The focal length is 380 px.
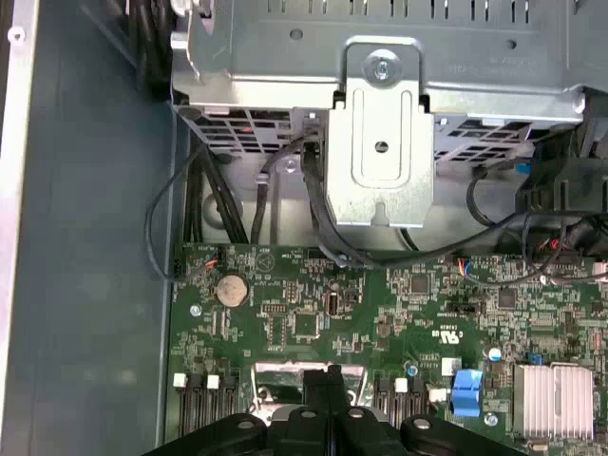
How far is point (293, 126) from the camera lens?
0.188m

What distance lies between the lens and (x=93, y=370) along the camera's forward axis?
6.29 inches

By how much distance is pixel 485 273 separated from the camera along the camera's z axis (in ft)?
0.813

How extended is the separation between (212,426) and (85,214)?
93 mm

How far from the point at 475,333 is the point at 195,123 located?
0.214 m

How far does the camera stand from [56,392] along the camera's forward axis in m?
0.135

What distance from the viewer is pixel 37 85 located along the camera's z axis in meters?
0.106

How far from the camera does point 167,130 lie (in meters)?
0.231

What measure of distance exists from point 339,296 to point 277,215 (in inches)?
2.65

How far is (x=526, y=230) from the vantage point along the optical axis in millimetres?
244

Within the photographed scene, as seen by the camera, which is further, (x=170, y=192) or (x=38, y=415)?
(x=170, y=192)

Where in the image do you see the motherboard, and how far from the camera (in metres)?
(313, 313), 0.246 metres

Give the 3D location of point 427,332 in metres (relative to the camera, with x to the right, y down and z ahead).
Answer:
(0.081, 0.065, 0.245)

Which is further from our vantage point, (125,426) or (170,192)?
(170,192)

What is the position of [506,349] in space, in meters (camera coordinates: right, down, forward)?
(0.134, 0.077, 0.244)

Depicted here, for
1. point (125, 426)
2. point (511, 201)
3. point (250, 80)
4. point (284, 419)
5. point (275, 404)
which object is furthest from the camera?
point (511, 201)

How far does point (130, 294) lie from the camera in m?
0.193

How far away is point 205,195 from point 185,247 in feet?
0.122
